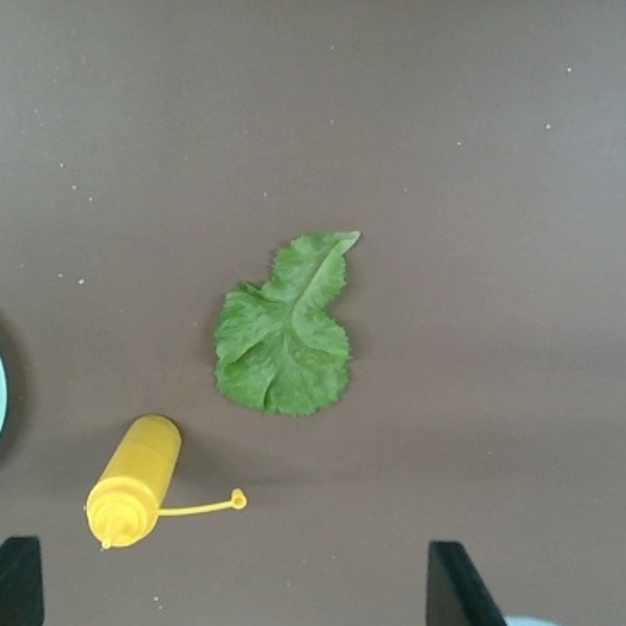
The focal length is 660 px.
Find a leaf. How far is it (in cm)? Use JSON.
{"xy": [283, 349], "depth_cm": 54.9}
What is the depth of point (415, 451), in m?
0.574
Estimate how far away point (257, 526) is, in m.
0.587
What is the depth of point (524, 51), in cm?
51.6
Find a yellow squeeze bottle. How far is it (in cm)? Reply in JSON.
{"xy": [123, 502], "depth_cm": 42.4}
